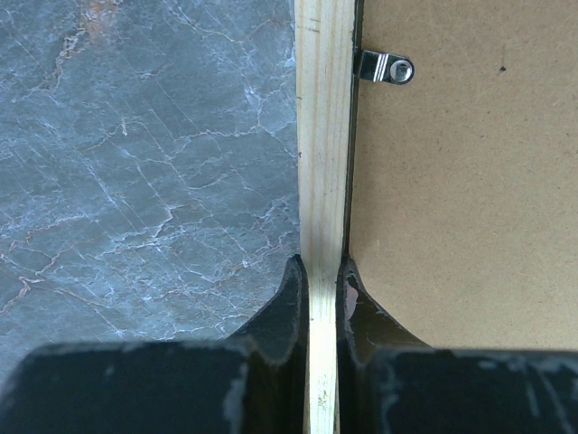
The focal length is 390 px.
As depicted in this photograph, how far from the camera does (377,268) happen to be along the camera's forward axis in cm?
16.0

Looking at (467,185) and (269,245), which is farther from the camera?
(269,245)

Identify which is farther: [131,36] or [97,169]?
[97,169]

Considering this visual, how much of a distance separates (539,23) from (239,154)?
0.10 m

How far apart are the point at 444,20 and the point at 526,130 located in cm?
4.4

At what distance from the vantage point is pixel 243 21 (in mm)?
118

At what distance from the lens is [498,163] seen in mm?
124

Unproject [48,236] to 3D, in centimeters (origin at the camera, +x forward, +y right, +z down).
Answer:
(19.2, -11.0, 0.9)

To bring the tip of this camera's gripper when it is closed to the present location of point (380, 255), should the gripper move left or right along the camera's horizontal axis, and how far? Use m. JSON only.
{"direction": "right", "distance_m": 0.023}

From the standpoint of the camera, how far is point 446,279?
15.6cm

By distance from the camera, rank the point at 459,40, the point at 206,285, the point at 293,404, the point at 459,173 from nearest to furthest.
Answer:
1. the point at 293,404
2. the point at 459,40
3. the point at 459,173
4. the point at 206,285

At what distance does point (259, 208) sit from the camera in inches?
6.15

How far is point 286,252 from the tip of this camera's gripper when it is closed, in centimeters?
2.4

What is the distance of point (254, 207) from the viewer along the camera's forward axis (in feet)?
0.51

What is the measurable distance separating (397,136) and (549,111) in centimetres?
4.7

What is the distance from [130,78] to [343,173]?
0.259 ft

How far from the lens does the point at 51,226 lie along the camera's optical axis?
0.616 feet

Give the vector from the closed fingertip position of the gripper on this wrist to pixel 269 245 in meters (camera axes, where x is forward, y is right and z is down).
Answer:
(0.018, -0.022, -0.007)

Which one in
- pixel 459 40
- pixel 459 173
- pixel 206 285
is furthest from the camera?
pixel 206 285

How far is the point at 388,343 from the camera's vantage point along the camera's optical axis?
0.07m

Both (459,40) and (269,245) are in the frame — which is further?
(269,245)

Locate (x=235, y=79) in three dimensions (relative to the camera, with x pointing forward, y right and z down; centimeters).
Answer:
(12.9, -1.7, -4.5)

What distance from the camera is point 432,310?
0.546 feet

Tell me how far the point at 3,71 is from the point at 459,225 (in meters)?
0.17

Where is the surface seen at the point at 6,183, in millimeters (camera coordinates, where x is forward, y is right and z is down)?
(178, -119, -14)

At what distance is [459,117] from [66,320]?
22.7 cm

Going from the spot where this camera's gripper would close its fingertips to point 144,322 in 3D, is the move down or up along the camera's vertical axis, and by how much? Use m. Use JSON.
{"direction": "down", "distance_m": 0.037}
